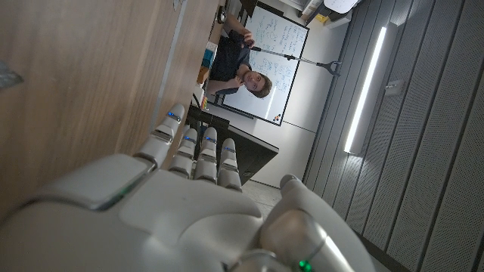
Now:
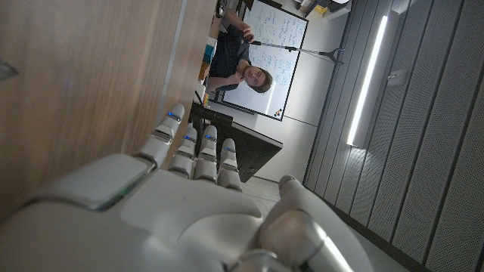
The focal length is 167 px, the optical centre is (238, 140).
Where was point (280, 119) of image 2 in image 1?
[278, 124]
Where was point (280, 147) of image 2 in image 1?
[276, 152]
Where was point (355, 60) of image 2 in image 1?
[354, 68]
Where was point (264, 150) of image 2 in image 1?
[260, 155]
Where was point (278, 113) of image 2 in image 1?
[277, 118]
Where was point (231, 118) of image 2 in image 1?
[227, 121]
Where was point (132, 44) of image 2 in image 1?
[129, 52]
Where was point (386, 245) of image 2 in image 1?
[381, 254]
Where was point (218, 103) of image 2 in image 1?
[218, 106]
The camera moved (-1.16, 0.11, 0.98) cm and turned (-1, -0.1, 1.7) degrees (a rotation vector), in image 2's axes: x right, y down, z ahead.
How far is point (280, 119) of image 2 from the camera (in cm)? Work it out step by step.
Match in image 1: (278, 124)
Lens distortion: small
Corrected for the turn = (278, 124) rotated by (1, 0.1, -1.7) degrees = (278, 120)
Disparity in x = 278 - 280 = -2 px, too small to triangulate
Estimated depth ≈ 208.6 cm
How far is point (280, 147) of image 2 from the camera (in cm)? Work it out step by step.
Match in image 1: (276, 152)
Lens distortion: small
Corrected for the turn = (276, 152) rotated by (1, 0.1, -1.7) degrees = (277, 148)
Disparity in x = 277 - 280 = -3 px, too small to triangulate
Estimated depth ≈ 81.4 cm
